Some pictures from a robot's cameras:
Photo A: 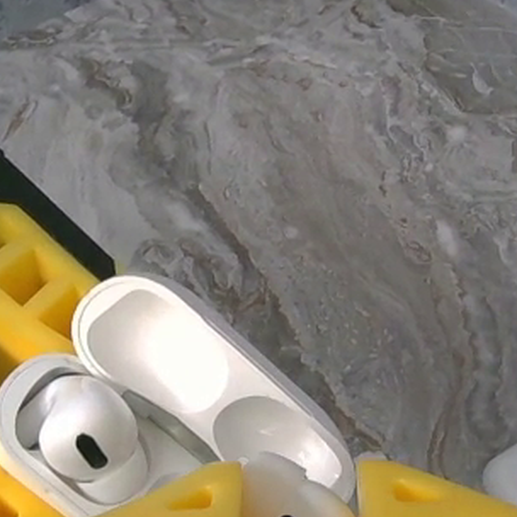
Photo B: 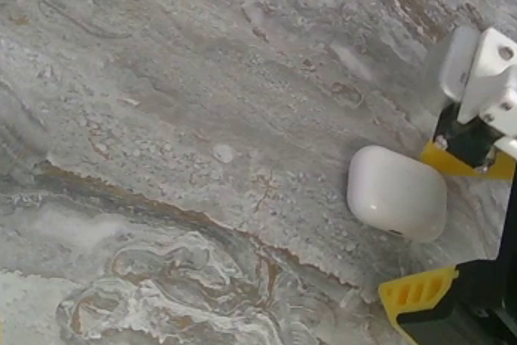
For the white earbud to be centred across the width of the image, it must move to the left.
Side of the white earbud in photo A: left.
